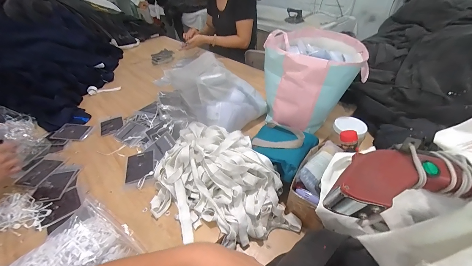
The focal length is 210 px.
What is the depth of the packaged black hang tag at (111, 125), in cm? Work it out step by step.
Endpoints: (100, 129), (123, 123)
Physical span: about 9.0 cm
Apparent span = sqrt((123 - 100)^2 + (129 - 123)^2) = 24 px
Depth = focal length * physical span / apparent span = 210 * 9.0 / 24 = 78.8 cm
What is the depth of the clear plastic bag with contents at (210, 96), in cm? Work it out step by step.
Endpoints: (171, 69), (240, 129)
Physical span: about 35.1 cm
Apparent span = sqrt((240 - 171)^2 + (129 - 69)^2) = 91 px
Depth = focal length * physical span / apparent span = 210 * 35.1 / 91 = 81.0 cm
